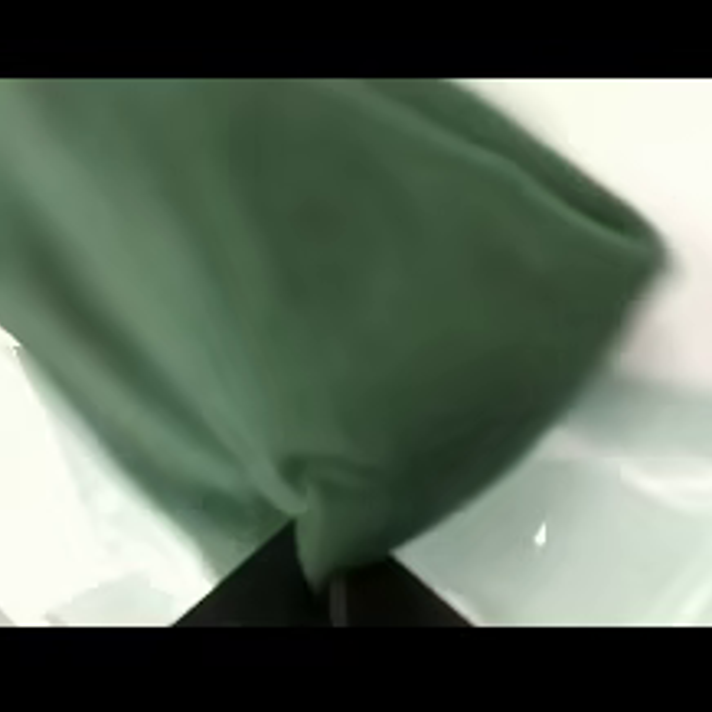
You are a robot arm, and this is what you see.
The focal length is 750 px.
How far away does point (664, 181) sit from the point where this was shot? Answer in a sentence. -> The camera is separated from point (664, 181) by 0.136 meters.
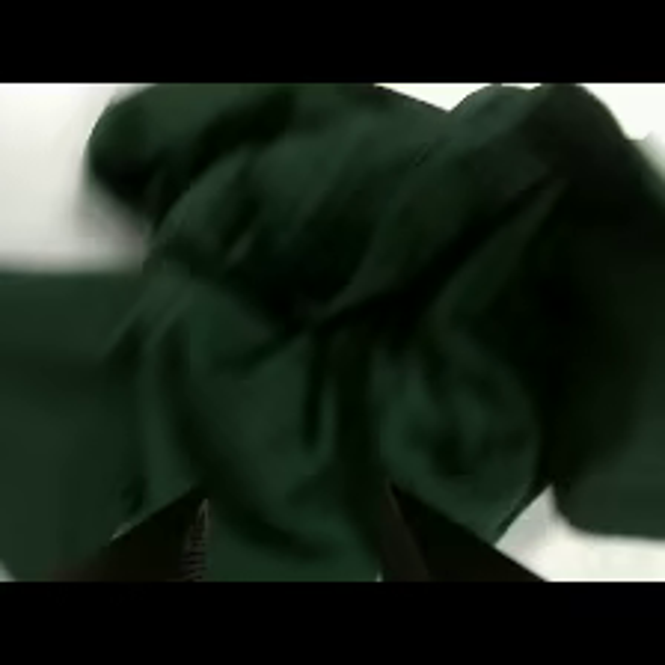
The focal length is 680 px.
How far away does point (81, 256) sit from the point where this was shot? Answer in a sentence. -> The camera is separated from point (81, 256) by 0.328 meters.
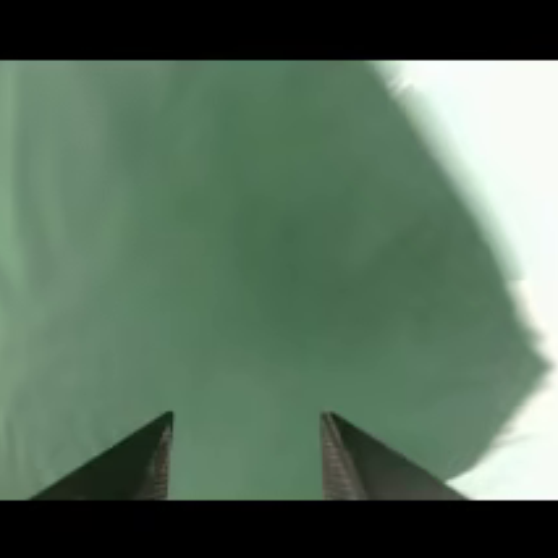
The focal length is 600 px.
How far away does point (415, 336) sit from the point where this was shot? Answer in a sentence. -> The camera is separated from point (415, 336) by 0.221 meters.
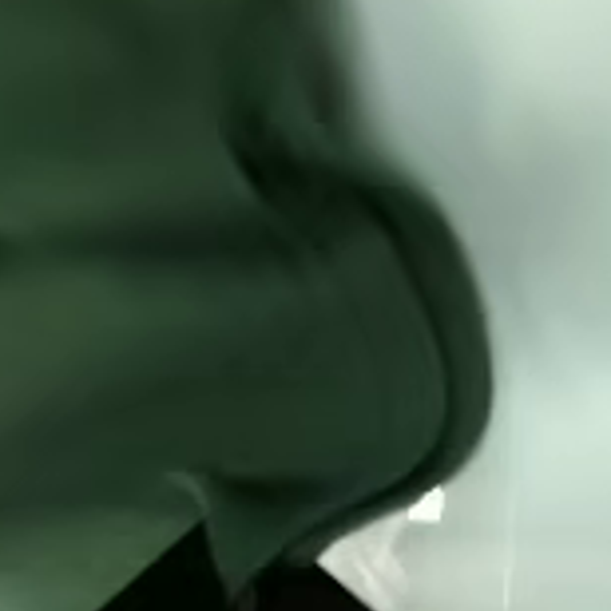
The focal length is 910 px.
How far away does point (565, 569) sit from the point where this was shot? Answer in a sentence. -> The camera is separated from point (565, 569) by 0.196 meters.
